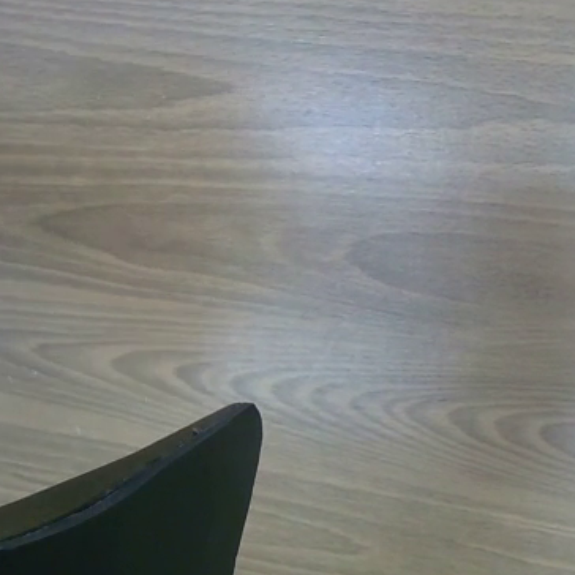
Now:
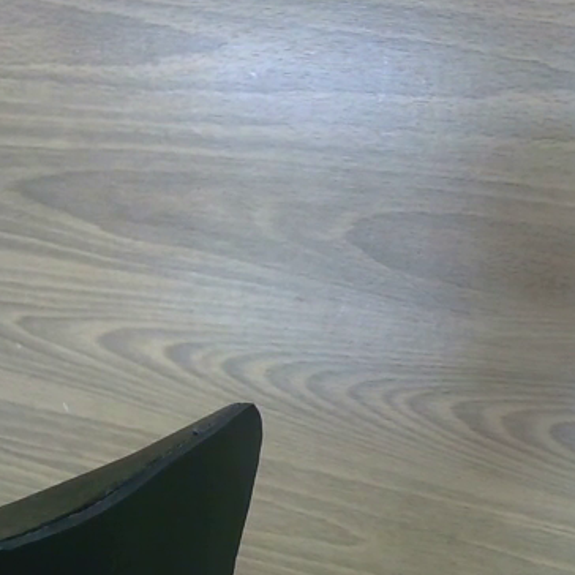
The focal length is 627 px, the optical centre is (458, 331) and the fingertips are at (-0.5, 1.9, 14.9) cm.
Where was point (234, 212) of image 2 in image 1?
[242, 238]
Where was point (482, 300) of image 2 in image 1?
[473, 312]
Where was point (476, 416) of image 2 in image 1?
[471, 421]
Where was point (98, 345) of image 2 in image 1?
[112, 368]
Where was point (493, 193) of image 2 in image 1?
[480, 213]
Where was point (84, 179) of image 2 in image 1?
[102, 212]
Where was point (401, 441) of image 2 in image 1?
[400, 448]
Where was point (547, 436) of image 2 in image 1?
[537, 438]
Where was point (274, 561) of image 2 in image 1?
[279, 574]
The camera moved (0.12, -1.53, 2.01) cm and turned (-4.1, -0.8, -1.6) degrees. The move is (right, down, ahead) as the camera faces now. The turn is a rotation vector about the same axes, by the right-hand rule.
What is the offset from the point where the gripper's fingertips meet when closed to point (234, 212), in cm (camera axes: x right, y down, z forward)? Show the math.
Match in image 1: (242, 238)
Lens distortion: small
Corrected for the turn = (242, 238) rotated by (4.1, 0.8, 1.6) degrees = (252, 186)
Disparity in y = 186 - 212 = -26 px
Pixels from centre = 186 - 331 = -145 px
Depth = (focal length * move down - pixels from centre * move ahead) / disparity = (627 * (-1.53) - (-145) * 2.01) / (-26) = (-959.31 - (-291.45)) / (-26) = -667.86 / (-26) = 25.7 cm
Right of the camera = (x - centre x) * depth / focal length = (234 - 458) * 25.7 / 627 = -9.2 cm
Down from the camera = (y - centre y) * depth / focal length = (212 - 331) * 25.7 / 627 = -4.9 cm
From the fingertips = (right, down, depth) - fingertips = (-9.2, -4.9, 25.7) - (-0.5, 1.9, 14.9) = (-8.7, -6.8, 10.8) cm
Would the fingertips close on that exact spot? no
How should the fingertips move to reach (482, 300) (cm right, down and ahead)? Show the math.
Match in image 1: (473, 312)
Lens distortion: small
Corrected for the turn = (473, 312) rotated by (4.1, 0.8, 1.6) degrees = (483, 267)
Disparity in y = 267 - 300 = -33 px
Pixels from centre = 267 - 331 = -64 px
Depth = (focal length * move down - pixels from centre * move ahead) / disparity = (627 * (-1.53) - (-64) * 2.01) / (-33) = (-959.31 - (-128.64)) / (-33) = -830.67 / (-33) = 25.2 cm
Right of the camera = (x - centre x) * depth / focal length = (482 - 458) * 25.2 / 627 = 1.0 cm
Down from the camera = (y - centre y) * depth / focal length = (300 - 331) * 25.2 / 627 = -1.2 cm
From the fingertips = (right, down, depth) - fingertips = (1.0, -1.2, 25.2) - (-0.5, 1.9, 14.9) = (1.5, -3.1, 10.3) cm
Would the fingertips close on that exact spot? no
